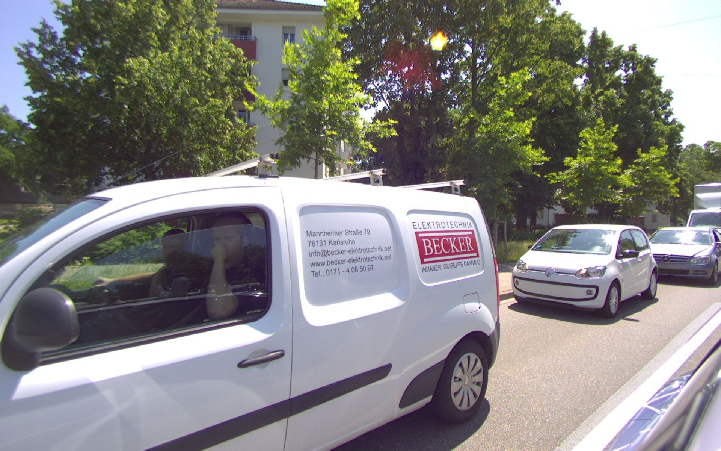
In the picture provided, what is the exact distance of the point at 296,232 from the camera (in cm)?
197

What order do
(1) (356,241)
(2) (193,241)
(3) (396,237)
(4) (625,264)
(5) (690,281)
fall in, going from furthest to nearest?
1. (5) (690,281)
2. (4) (625,264)
3. (3) (396,237)
4. (1) (356,241)
5. (2) (193,241)

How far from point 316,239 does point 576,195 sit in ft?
63.7

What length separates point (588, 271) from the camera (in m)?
6.06

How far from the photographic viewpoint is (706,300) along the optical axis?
7.21m

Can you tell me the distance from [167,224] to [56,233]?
39cm

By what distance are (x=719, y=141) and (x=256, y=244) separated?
68193 mm

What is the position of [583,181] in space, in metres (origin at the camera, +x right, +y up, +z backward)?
(11.26, 1.90, -18.40)

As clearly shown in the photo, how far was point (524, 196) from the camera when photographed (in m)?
25.9

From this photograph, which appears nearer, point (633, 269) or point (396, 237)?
point (396, 237)

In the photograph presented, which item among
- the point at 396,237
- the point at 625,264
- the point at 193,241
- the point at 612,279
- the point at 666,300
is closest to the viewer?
the point at 193,241

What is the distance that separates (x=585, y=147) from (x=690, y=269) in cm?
1097

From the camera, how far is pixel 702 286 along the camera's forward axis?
8893 millimetres

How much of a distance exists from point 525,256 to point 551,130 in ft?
66.6

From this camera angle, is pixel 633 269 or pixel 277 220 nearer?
pixel 277 220

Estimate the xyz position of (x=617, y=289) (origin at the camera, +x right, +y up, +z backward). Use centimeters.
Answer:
(419, -105, -596)

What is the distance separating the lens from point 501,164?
12.6m

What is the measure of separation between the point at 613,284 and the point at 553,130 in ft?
69.0

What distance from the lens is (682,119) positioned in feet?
112

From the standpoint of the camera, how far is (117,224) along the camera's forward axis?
5.05 feet

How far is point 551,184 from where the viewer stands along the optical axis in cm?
2424

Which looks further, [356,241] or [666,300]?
[666,300]

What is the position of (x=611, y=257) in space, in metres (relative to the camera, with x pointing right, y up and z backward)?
(4.19, -0.57, -6.11)
